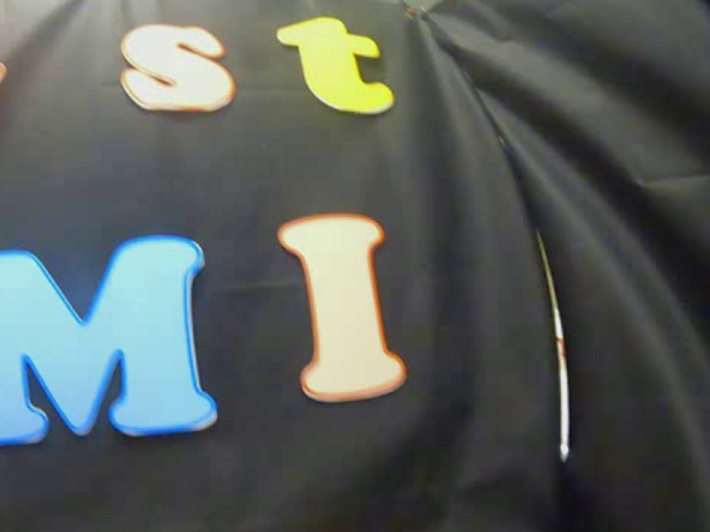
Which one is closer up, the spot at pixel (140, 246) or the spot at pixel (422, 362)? the spot at pixel (140, 246)
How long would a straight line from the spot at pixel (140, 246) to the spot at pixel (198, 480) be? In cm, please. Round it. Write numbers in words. forty-two centimetres
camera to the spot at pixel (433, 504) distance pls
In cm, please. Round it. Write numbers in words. seventy-eight centimetres
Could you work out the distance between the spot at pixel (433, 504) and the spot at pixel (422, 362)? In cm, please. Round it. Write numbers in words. twenty-nine centimetres
